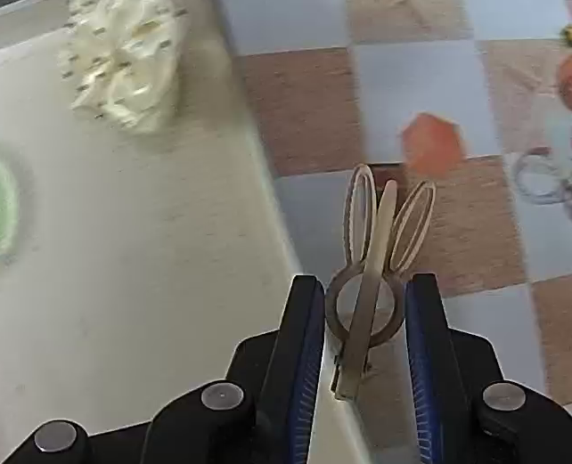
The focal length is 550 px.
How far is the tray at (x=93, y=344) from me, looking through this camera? 22.7 cm
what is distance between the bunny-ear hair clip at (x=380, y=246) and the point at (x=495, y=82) 17.3 cm
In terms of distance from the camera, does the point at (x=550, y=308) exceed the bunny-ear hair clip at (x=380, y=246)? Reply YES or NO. YES
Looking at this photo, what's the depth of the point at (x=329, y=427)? 22.1 cm
